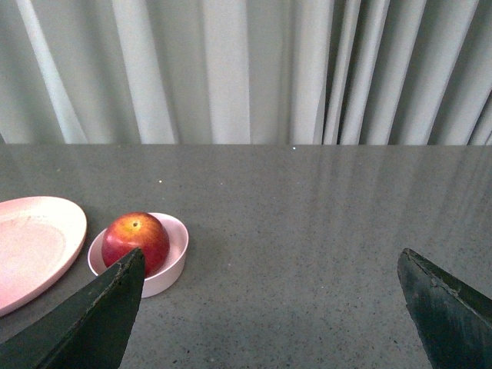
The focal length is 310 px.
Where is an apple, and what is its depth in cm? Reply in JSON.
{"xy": [137, 228], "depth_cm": 35.3}
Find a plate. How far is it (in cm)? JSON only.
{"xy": [43, 228], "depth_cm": 46.7}
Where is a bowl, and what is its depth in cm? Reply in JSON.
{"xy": [167, 274], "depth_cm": 35.5}
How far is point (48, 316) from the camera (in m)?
0.07
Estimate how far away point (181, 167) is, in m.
0.65
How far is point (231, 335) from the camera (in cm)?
32.6
